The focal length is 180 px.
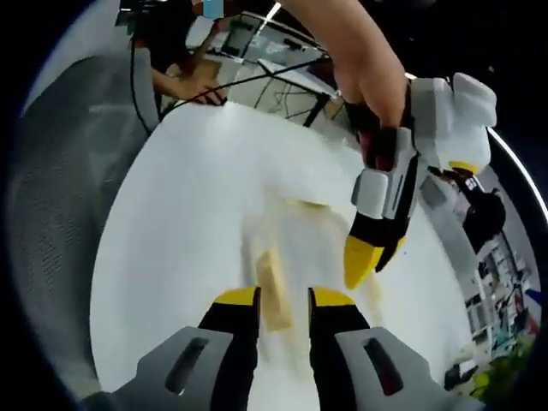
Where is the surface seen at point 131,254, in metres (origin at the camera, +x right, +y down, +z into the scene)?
(-0.156, 0.048, 0.136)

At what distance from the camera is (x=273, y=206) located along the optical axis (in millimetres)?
274

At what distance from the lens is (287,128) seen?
0.522 m

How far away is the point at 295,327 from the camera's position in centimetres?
16.9

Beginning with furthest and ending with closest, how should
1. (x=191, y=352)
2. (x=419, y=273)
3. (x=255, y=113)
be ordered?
(x=255, y=113), (x=419, y=273), (x=191, y=352)

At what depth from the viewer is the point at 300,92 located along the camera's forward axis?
83.5 cm

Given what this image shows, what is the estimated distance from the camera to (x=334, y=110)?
14.475 ft

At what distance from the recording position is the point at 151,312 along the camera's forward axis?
4.51 inches

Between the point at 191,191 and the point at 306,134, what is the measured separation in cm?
45.8

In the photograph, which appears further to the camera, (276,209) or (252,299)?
(276,209)

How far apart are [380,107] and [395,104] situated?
12mm

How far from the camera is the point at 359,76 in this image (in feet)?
0.339

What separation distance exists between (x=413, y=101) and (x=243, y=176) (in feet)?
0.840

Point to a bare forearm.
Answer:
[355, 51]

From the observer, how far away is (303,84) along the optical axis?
500 mm

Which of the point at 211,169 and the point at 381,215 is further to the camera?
the point at 211,169

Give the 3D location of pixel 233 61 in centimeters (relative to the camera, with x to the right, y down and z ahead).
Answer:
(-44.9, -137.8, 123.3)

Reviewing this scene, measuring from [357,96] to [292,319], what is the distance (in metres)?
0.234
